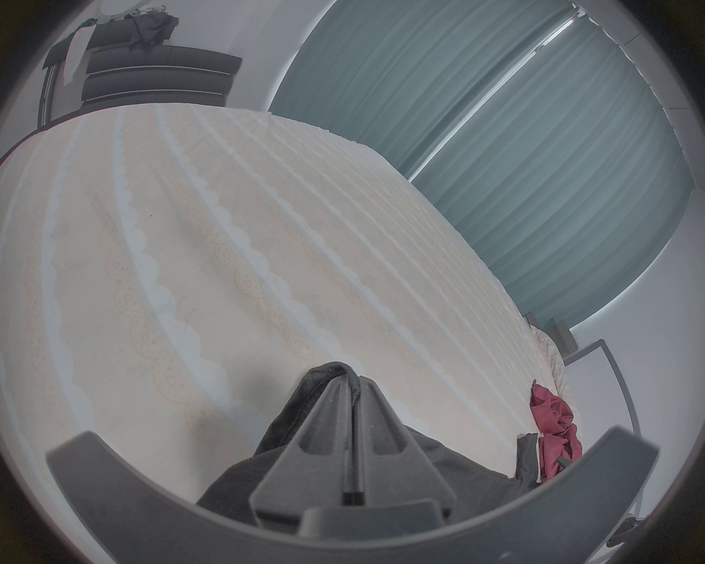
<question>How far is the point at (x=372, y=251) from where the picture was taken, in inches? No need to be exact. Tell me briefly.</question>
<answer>In camera coordinates, the point at (x=372, y=251) has a depth of 10 inches.</answer>
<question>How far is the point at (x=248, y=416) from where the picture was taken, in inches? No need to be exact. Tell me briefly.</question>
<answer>In camera coordinates, the point at (x=248, y=416) has a depth of 3 inches.</answer>
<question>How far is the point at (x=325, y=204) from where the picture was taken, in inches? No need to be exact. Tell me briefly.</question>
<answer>In camera coordinates, the point at (x=325, y=204) has a depth of 11 inches.</answer>
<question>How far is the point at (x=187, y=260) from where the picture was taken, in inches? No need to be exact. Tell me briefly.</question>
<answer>In camera coordinates, the point at (x=187, y=260) has a depth of 4 inches.</answer>
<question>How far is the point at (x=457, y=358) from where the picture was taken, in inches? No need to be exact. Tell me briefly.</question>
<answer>In camera coordinates, the point at (x=457, y=358) has a depth of 9 inches.</answer>
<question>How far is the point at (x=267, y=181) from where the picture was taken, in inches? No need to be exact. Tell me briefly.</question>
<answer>In camera coordinates, the point at (x=267, y=181) has a depth of 9 inches.</answer>
